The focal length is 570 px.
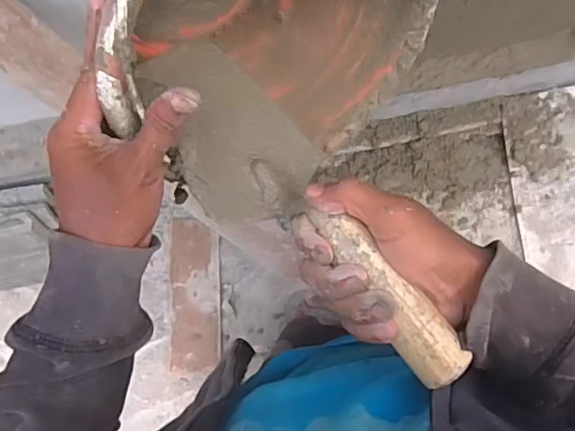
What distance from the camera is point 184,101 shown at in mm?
321

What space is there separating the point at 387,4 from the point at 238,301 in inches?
37.09

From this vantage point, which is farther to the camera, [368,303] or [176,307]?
[176,307]

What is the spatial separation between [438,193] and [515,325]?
97.7 cm

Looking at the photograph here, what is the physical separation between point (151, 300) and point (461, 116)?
0.791 meters

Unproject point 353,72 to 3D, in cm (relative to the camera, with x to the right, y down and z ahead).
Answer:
(5.5, -11.8, 47.2)

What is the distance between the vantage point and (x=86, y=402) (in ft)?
1.136

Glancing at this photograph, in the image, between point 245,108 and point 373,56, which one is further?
point 373,56

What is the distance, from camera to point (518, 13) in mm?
910

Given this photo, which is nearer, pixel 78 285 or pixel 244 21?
pixel 78 285

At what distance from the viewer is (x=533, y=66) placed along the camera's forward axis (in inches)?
42.63

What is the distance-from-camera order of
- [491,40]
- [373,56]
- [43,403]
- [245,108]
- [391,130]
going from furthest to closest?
[391,130]
[491,40]
[373,56]
[245,108]
[43,403]

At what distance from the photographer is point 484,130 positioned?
123.4cm

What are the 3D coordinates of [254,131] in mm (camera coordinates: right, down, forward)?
(-22, -58, 396)

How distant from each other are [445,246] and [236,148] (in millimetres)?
154

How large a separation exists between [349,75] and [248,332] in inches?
35.88

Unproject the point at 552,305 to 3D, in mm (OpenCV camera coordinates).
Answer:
(154, 52, 328)

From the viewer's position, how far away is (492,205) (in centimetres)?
126.1

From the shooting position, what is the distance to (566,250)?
122.6 cm

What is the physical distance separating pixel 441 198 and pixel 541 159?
0.224m

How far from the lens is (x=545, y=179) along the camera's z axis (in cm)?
122.3

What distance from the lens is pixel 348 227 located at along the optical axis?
1.131 ft

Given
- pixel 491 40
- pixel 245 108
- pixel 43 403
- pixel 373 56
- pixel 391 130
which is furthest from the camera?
pixel 391 130
